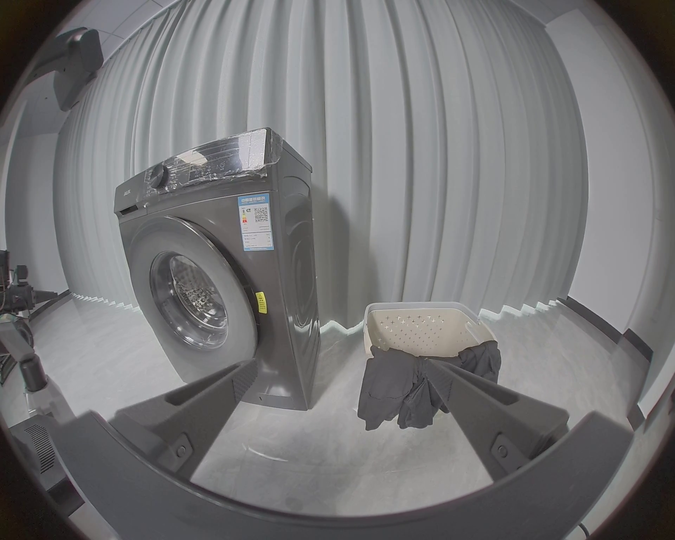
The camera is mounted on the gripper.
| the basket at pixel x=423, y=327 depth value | 64 centimeters |
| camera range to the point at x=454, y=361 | 39 centimeters |
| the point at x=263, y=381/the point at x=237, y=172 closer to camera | the point at x=237, y=172 |
